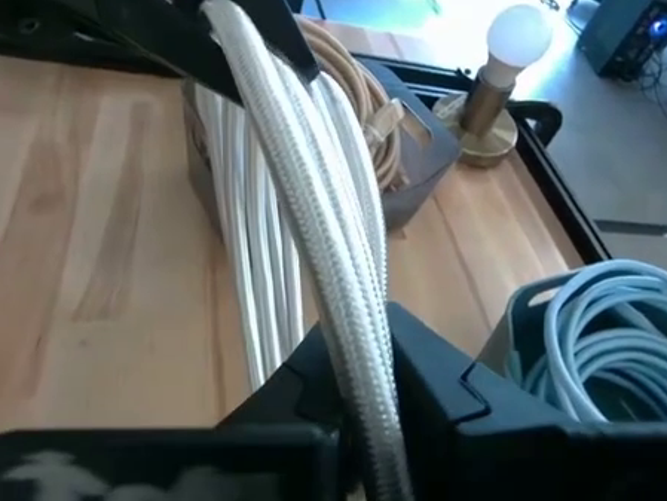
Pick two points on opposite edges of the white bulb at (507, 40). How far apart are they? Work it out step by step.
Physical span ~ 5.3 cm
Edges: (489, 27), (535, 62)
Span in pixels = sqrt((535 - 489)**2 + (62 - 27)**2) = 58 px
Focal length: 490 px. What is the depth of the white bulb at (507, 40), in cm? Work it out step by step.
Depth = focal length * physical span / span in pixels = 490 * 5.3 / 58 = 44.8 cm
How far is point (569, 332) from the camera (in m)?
0.30
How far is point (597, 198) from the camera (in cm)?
221.1
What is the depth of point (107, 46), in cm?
46.2
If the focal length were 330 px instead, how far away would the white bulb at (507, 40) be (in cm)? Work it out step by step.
Depth = focal length * physical span / span in pixels = 330 * 5.3 / 58 = 30.2 cm
